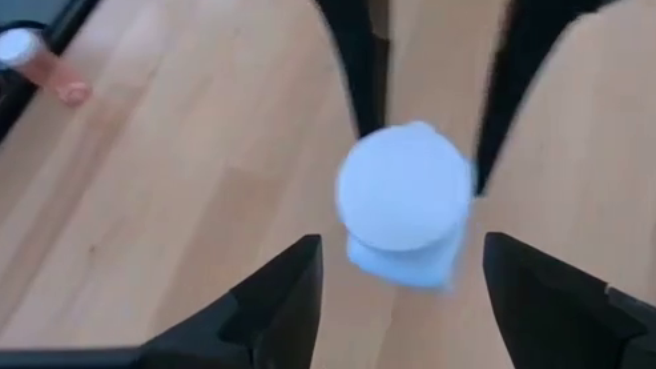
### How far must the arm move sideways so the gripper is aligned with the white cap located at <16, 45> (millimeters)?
249 millimeters left

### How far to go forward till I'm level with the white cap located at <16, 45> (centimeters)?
About 20.5 centimeters

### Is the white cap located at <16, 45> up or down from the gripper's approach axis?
Up

